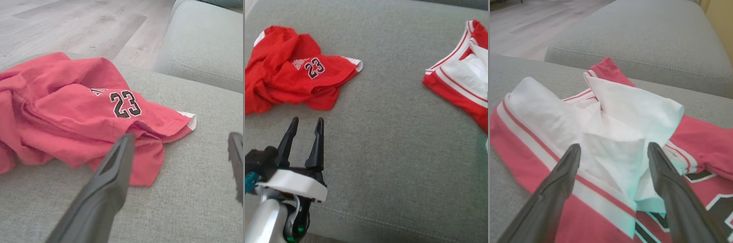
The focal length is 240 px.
**Question:** In the actual world, the point at x=74, y=37 is how far from the garment near x=27, y=129?
Options: 255 cm | 144 cm | 452 cm
**Answer:** 144 cm

**Question:** Please tell me the depth of the point at x=164, y=94 as seen from the camera.
Options: 74 cm | 37 cm
**Answer:** 37 cm

**Question:** How far does the camera sit from the garment near x=27, y=129?
Options: 43 cm | 21 cm
**Answer:** 21 cm

**Question:** Give the depth of the point at x=239, y=122 relative to the camera.
Options: 32 cm | 17 cm
**Answer:** 32 cm

**Question:** Please report the distance between the lens and the point at x=141, y=195.
Options: 12 cm | 7 cm | 22 cm | 4 cm
**Answer:** 22 cm

